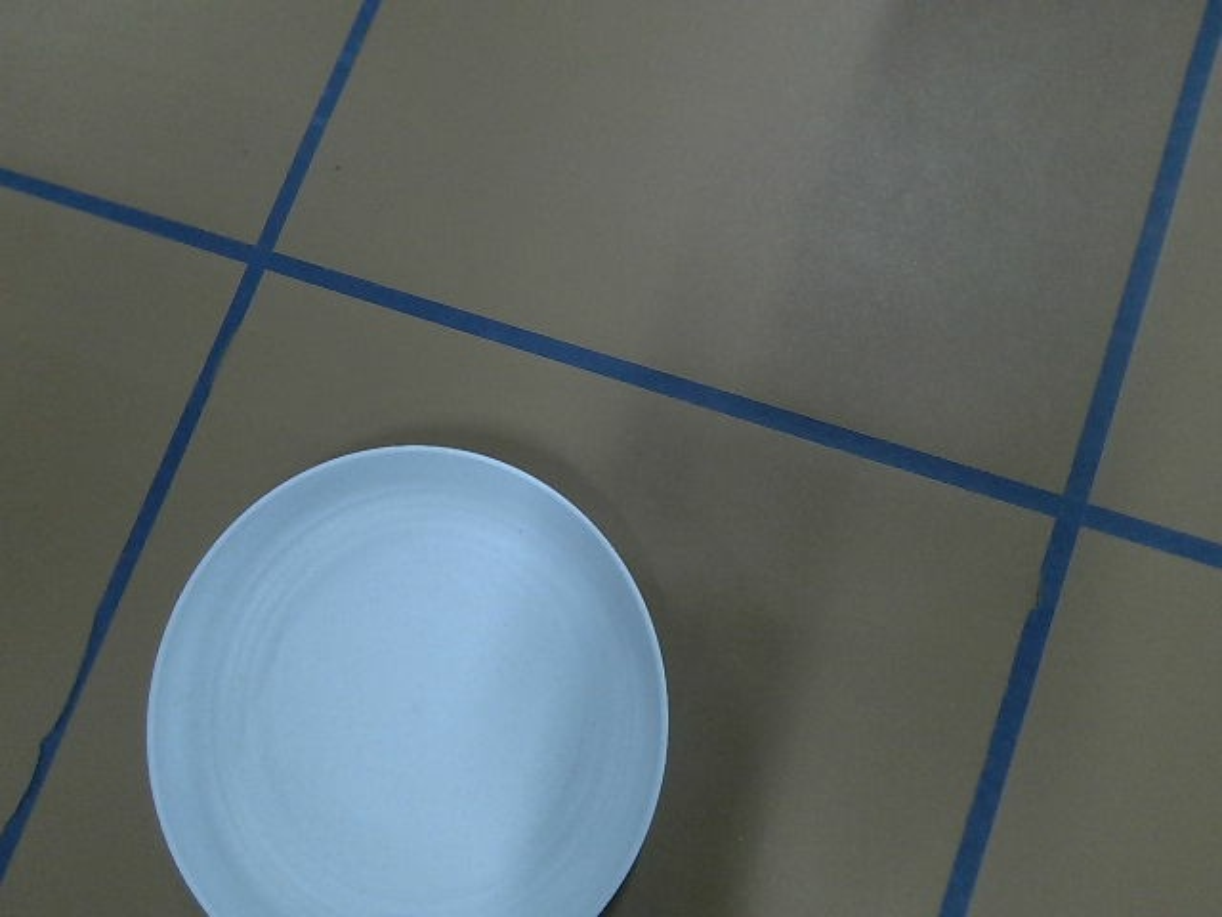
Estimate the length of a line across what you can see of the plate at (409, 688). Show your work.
True size ≈ 22.7 cm
Edges: (153, 682), (663, 682)
Size in pixels = 663 - 153 = 510 px
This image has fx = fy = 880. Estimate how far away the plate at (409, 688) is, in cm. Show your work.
Depth = focal length · true size / size in pixels = 880 · 22.7 / 510 = 39.2 cm
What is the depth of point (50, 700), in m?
0.426
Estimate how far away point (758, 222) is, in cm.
41.7
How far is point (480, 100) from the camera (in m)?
0.449
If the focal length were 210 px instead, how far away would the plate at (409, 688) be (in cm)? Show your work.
Depth = focal length · true size / size in pixels = 210 · 22.7 / 510 = 9.3 cm
